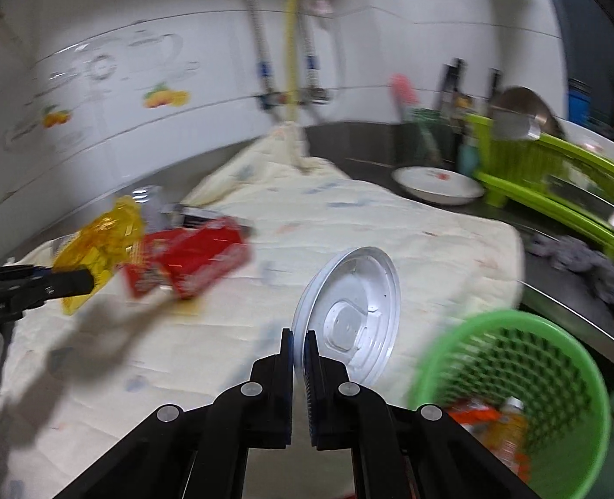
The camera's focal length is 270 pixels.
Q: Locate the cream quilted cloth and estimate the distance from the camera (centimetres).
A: column 382, row 218, 41 cm
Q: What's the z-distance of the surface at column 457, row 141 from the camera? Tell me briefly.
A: Close to 61 cm.
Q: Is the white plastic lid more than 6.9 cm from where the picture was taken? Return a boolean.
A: True
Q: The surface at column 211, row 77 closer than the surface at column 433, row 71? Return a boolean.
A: True
